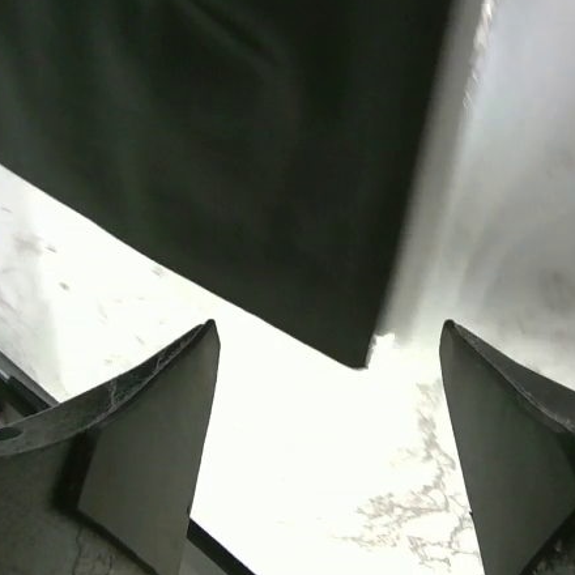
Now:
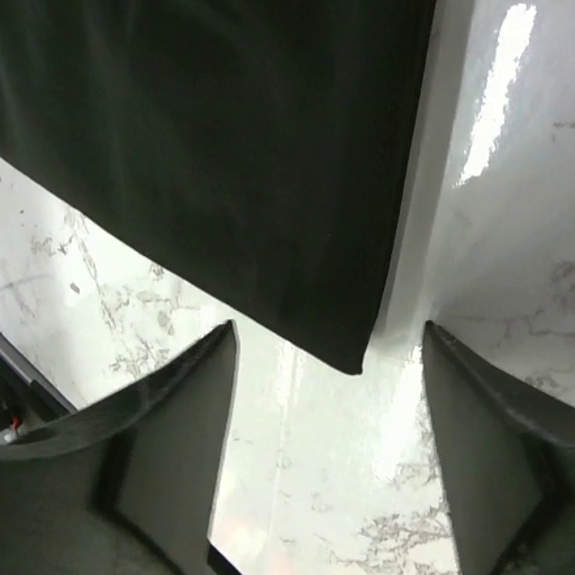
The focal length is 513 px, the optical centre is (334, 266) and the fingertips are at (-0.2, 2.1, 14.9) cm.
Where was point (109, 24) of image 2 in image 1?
[122, 44]
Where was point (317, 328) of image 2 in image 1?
[325, 326]
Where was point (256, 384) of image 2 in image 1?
[258, 376]
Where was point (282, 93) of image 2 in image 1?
[299, 117]
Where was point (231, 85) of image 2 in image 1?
[248, 107]
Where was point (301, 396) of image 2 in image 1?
[303, 386]
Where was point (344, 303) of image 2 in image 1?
[352, 305]
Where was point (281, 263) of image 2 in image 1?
[292, 268]
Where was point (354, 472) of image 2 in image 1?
[352, 457]
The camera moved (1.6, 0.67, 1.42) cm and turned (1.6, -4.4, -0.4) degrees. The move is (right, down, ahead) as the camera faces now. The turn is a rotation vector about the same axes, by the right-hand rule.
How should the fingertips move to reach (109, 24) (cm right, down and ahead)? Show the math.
Match in image 1: (122, 44)
Lens distortion: small
Corrected for the turn = (122, 44) rotated by (-1.6, 4.4, 0.4) degrees = (170, 65)
Shift in x = 170 − 109 = 61 px
Pixels from centre = 170 − 334 = -164 px
Depth = (focal length × move right − pixels from centre × move ahead) / shift = (513 × 1.6 − (-164) × 1.42) / 61 = (820.8 − (-232.88)) / 61 = 1053.68 / 61 = 17.3 cm
Right of the camera ≈ -7.7 cm
Down from the camera ≈ -8.2 cm
Offset = (right, down, depth) − fingertips = (-7.7, -8.2, 17.3) − (-0.2, 2.1, 14.9) = (-7.5, -10.3, 2.4) cm
Between the fingers? no
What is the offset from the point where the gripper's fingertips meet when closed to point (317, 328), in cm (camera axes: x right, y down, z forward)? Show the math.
Match in image 1: (325, 326)
Lens distortion: small
Corrected for the turn = (325, 326) rotated by (-1.6, 4.4, 0.4) degrees = (364, 341)
Shift in x = 364 − 317 = 47 px
Pixels from centre = 364 − 334 = 30 px
Depth = (focal length × move right − pixels from centre × move ahead) / shift = (513 × 1.6 − 30 × 1.42) / 47 = (820.8 − 42.6) / 47 = 778.2 / 47 = 16.6 cm
Right of the camera = (x − centre x) × depth / focal length = (317 − 334) × 16.6 / 513 = -0.6 cm
Down from the camera = (y − centre y) × depth / focal length = (328 − 266) × 16.6 / 513 = 2.0 cm
Offset = (right, down, depth) − fingertips = (-0.6, 2.0, 16.6) − (-0.2, 2.1, 14.9) = (-0.4, -0.1, 1.7) cm
Between the fingers? maybe
